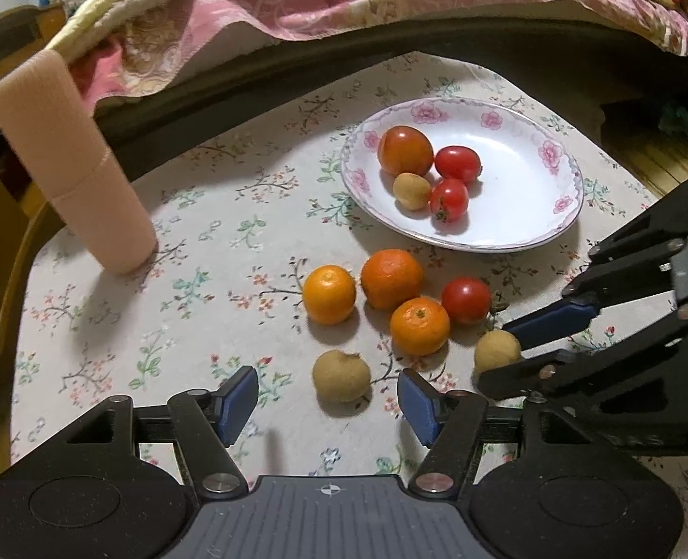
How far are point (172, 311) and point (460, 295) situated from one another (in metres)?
0.189

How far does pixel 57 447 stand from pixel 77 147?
8.09 inches

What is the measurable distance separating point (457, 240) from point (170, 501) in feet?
0.719

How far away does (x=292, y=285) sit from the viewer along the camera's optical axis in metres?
0.235

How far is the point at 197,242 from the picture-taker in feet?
0.891

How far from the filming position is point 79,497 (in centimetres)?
4.1

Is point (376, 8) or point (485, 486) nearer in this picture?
point (485, 486)

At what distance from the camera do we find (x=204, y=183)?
31.8cm

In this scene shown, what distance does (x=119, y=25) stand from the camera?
0.226 metres

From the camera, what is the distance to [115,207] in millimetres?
223

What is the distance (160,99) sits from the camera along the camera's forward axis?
0.296 m

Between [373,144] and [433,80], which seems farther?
[433,80]

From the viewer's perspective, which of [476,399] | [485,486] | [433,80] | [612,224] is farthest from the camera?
[433,80]

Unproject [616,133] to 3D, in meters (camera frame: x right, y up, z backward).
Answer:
(0.750, 0.406, -0.725)

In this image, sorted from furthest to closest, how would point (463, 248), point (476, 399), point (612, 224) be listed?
point (612, 224), point (463, 248), point (476, 399)

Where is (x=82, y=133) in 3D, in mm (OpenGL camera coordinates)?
(-168, 97, -176)

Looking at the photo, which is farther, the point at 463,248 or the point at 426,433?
the point at 463,248

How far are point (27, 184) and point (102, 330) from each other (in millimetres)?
913

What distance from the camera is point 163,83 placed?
258 mm

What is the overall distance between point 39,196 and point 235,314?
2.767 ft

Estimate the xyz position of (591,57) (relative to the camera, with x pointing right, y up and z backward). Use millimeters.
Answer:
(455, 407, -450)

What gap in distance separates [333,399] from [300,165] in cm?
21.5

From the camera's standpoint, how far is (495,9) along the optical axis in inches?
13.49
